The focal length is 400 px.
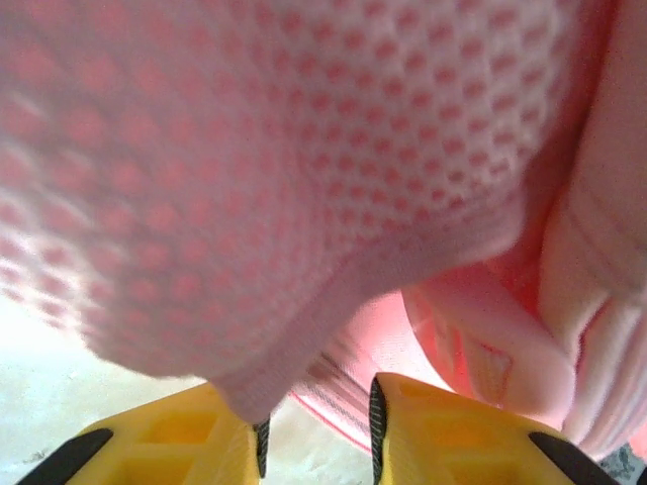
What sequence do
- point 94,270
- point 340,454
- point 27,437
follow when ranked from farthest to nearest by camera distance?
1. point 340,454
2. point 27,437
3. point 94,270

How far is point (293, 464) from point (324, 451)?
0.073 feet

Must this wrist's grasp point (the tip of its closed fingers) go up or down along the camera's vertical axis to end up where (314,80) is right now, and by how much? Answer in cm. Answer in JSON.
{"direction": "up", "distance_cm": 5.6}

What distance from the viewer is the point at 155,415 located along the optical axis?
0.070 m

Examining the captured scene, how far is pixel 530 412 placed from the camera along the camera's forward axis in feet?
0.262

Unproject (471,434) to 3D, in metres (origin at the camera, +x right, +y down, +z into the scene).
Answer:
(0.027, 0.033, 0.069)

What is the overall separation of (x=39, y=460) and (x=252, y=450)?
0.099 metres

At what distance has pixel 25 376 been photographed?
116 millimetres

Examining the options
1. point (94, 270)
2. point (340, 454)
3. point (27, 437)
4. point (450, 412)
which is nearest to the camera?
point (94, 270)

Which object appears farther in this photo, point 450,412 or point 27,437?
point 27,437

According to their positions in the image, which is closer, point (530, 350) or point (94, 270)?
point (94, 270)

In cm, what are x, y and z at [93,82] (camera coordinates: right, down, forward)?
(-2.4, -1.7, 4.2)

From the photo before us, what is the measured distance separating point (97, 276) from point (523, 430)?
6.9 centimetres

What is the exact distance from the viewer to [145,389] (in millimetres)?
142

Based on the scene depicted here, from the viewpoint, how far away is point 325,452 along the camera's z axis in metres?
0.232

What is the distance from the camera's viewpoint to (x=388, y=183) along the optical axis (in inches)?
2.46

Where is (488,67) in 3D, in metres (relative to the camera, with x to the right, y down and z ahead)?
(0.023, -0.024, 0.052)

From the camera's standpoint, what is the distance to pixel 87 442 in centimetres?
6.1

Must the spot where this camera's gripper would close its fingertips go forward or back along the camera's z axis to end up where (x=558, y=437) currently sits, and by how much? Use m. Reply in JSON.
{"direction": "back", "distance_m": 0.031}

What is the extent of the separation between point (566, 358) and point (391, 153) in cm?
5.2

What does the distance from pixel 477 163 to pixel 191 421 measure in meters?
0.066

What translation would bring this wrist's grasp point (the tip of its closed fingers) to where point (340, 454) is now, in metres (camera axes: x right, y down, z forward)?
(0.014, 0.094, 0.150)

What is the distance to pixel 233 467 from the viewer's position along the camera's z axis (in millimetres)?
61

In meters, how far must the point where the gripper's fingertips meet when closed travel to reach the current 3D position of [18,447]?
0.101

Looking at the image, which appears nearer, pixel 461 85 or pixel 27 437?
pixel 461 85

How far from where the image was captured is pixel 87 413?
132 mm

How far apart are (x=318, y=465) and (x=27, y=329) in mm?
181
